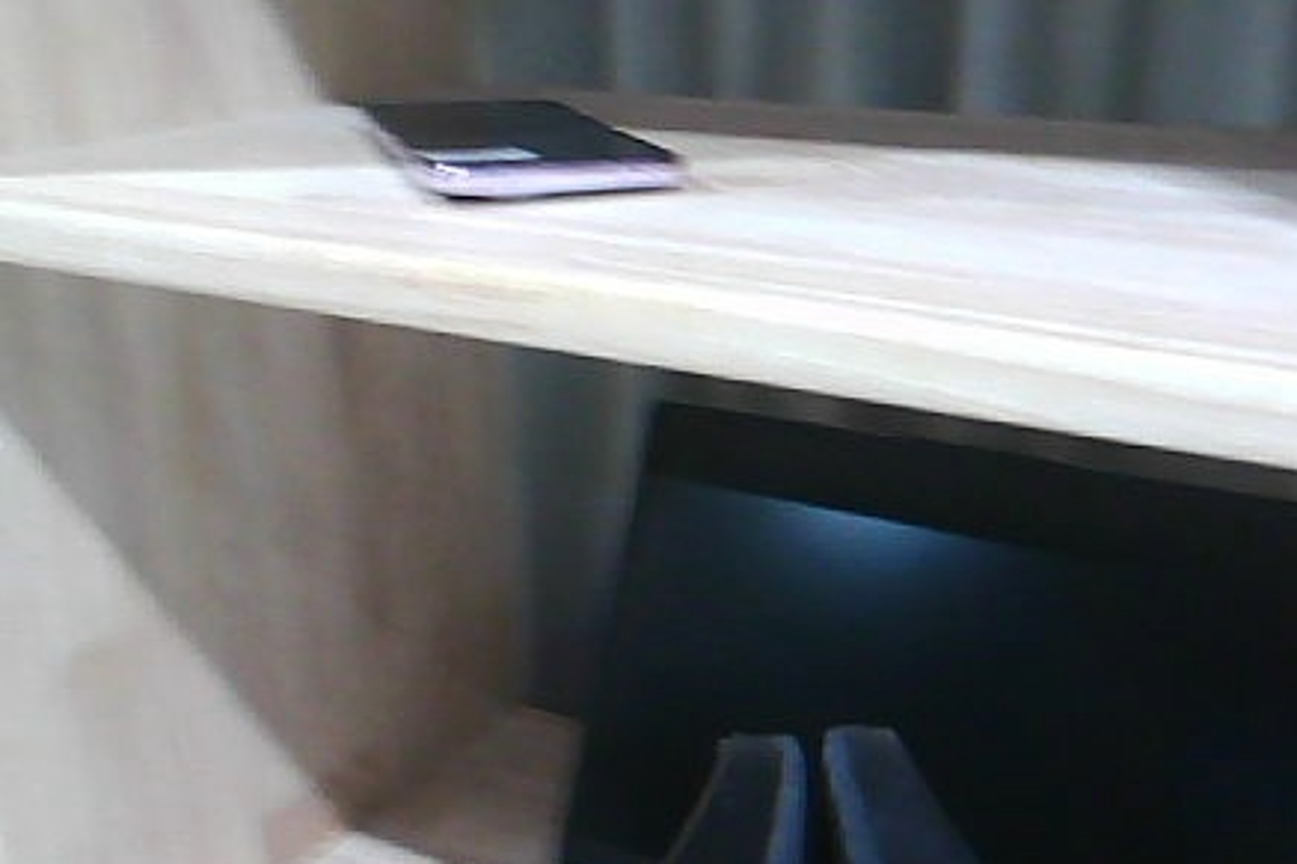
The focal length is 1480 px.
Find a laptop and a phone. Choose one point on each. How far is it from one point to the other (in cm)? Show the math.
Laptop: pixel (1135, 633), depth ≈ 54.8 cm
Phone: pixel (461, 149), depth ≈ 44.5 cm
Difference across the image ≈ 27.3 cm
Depth difference = 54.8 - 44.5 = 10.3 cm
Total distance = sqrt(difference across the image^2 + depth difference^2) = sqrt(27.3^2 + 10.3^2) = 29.2 cm
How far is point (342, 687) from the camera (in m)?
0.671
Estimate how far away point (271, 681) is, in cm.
63.0
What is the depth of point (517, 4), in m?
0.733
